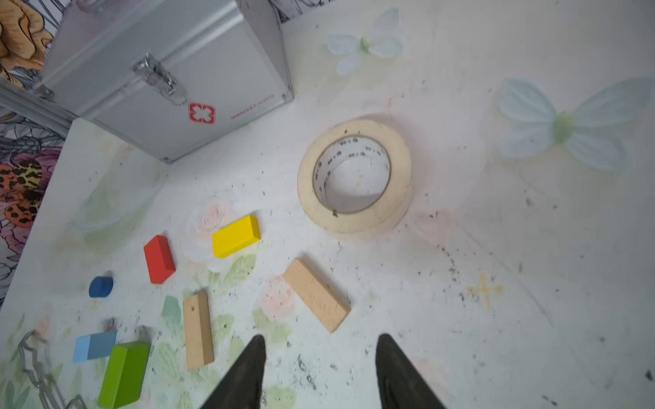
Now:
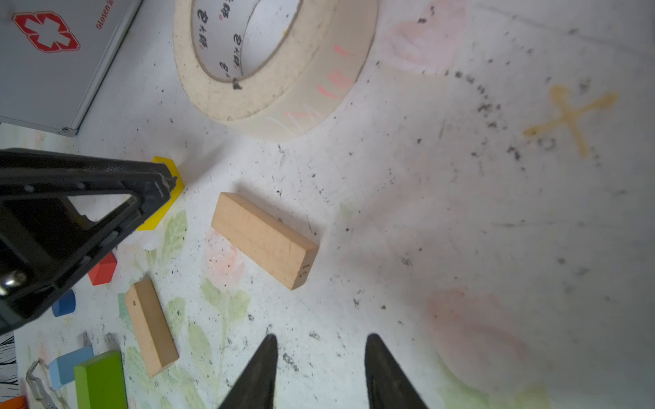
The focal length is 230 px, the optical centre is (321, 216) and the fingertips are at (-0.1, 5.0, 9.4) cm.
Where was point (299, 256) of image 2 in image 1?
[341, 314]
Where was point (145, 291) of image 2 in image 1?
[202, 302]
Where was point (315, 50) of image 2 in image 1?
[382, 220]
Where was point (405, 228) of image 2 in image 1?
[403, 316]
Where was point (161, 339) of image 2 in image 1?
[207, 343]
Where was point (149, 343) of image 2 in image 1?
[198, 343]
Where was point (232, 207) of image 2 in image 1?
[302, 269]
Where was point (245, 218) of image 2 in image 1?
[309, 279]
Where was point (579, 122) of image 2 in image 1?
[489, 294]
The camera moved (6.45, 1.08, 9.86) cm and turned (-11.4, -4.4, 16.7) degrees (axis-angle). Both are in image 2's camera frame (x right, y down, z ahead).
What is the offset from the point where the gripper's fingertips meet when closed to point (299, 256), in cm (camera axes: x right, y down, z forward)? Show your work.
Match in image 1: (341, 314)
Lens distortion: small
Corrected for the turn = (341, 314) rotated by (11.4, 4.4, -16.7) degrees = (377, 253)
Shift in x = 377 - 299 = 78 px
Pixels from centre = 377 - 321 = 56 px
Depth = (focal length · move right - pixels from centre · move ahead) / shift = (230 · 6.45 - 56 · 9.86) / 78 = (1483.5 - 552.16) / 78 = 931.34 / 78 = 11.9 cm
Right of the camera ≈ -1.2 cm
Down from the camera ≈ 1.9 cm
From the fingertips = (right, down, depth) - fingertips = (-1.2, 1.9, 11.9) - (-0.1, 5.0, 9.4) = (-1.1, -3.1, 2.5) cm
Between the fingers? no
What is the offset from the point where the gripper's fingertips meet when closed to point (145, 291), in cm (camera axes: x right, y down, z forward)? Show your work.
Match in image 1: (202, 302)
Lens distortion: small
Corrected for the turn = (202, 302) rotated by (11.4, 4.4, -16.7) degrees = (250, 276)
Shift in x = 250 - 145 = 105 px
Pixels from centre = 250 - 321 = -71 px
Depth = (focal length · move right - pixels from centre · move ahead) / shift = (230 · 6.45 - (-71) · 9.86) / 105 = (1483.5 - (-700.06)) / 105 = 2183.56 / 105 = 20.8 cm
Right of the camera ≈ -15.9 cm
Down from the camera ≈ 6.3 cm
From the fingertips = (right, down, depth) - fingertips = (-15.9, 6.3, 20.8) - (-0.1, 5.0, 9.4) = (-15.8, 1.3, 11.4) cm
Between the fingers? no
